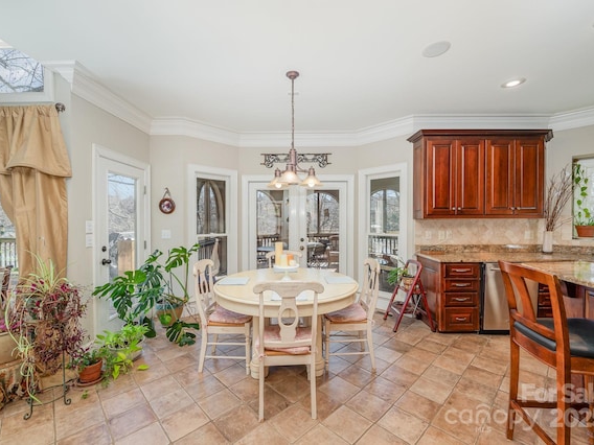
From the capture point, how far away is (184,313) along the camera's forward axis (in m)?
3.68

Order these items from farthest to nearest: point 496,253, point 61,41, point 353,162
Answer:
point 353,162
point 496,253
point 61,41

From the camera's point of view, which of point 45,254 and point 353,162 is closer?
point 45,254

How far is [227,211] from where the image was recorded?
13.6 ft

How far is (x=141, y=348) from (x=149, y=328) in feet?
0.75

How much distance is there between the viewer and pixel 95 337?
2.64 metres

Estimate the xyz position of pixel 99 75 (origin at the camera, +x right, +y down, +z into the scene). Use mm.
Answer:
(-1890, -1407, 2557)

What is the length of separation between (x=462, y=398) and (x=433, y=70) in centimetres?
278

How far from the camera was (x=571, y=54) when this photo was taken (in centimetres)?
229

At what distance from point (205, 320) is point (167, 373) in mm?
574

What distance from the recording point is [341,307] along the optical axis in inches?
82.6

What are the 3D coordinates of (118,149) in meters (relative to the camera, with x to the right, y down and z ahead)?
(-2.03, -0.83, 3.04)

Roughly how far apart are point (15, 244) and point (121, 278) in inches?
42.6

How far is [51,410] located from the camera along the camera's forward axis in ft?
6.19

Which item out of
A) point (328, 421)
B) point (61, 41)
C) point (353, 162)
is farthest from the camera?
point (353, 162)

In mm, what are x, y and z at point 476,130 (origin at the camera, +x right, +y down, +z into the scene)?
(2250, -1161, 3390)

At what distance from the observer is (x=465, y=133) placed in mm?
3379

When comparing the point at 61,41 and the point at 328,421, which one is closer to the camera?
the point at 328,421

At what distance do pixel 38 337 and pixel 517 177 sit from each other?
5050 mm

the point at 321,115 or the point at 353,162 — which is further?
the point at 353,162

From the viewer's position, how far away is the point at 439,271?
3123mm

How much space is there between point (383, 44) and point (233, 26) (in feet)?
3.81

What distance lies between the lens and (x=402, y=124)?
12.1 ft
